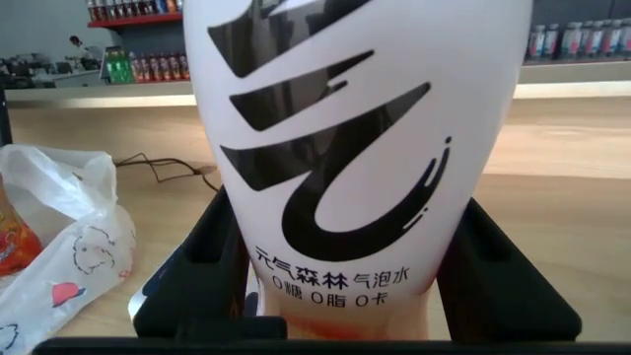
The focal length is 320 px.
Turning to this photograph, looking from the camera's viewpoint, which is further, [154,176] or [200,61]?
[154,176]

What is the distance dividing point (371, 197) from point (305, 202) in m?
0.013

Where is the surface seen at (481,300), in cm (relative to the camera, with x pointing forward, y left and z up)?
(6.9, -3.6, -2.7)

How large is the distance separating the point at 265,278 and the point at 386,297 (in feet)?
0.105

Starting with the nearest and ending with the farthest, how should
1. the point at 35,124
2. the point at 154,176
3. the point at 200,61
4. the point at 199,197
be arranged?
the point at 200,61 → the point at 199,197 → the point at 154,176 → the point at 35,124

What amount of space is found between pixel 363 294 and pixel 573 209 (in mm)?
506

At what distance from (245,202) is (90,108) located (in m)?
0.833

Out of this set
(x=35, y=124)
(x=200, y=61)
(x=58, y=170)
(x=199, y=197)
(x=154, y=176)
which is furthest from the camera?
(x=35, y=124)

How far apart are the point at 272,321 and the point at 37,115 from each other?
989 millimetres

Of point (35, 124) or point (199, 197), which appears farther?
point (35, 124)

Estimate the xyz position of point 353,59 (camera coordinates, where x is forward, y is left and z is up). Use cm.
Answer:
(5.0, -0.6, 1.8)

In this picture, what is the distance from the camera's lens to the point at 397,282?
7.8cm

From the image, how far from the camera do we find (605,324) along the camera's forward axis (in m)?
0.293

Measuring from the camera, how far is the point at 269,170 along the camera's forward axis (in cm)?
6.4

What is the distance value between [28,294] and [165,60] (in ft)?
6.761

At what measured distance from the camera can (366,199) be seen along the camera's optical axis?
63 millimetres

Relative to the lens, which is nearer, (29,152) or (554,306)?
(554,306)

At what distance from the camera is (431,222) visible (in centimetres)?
7.1

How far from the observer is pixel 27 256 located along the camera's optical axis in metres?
0.443

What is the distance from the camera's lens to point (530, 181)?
516 millimetres

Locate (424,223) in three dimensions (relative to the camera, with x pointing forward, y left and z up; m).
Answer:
(0.070, -0.024, -0.010)

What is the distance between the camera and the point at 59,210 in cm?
44.2

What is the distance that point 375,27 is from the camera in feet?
0.156
